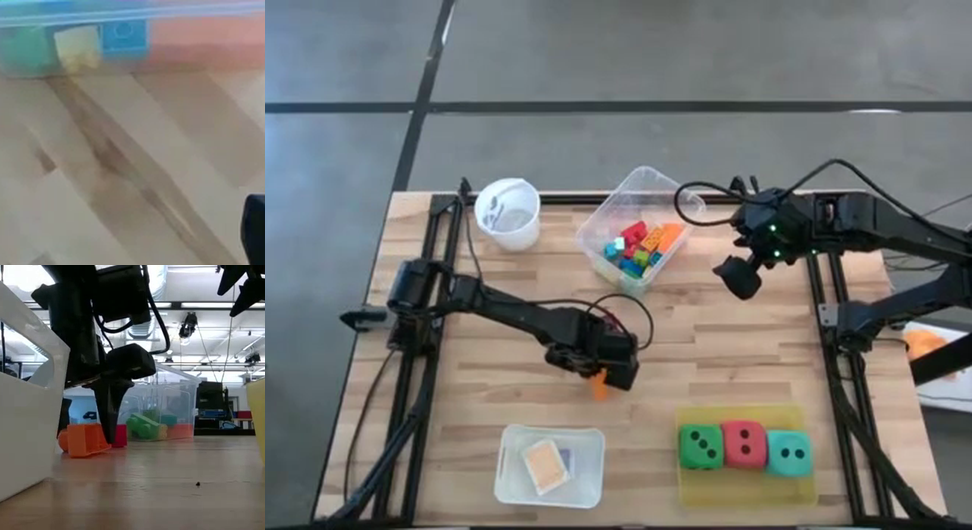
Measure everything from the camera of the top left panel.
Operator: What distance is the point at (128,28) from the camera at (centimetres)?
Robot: ~29.5 centimetres.
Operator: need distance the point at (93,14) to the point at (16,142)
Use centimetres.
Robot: ~16.1 centimetres.
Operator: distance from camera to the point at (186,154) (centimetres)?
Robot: ~37.9 centimetres.
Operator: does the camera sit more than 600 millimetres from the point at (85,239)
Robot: No.
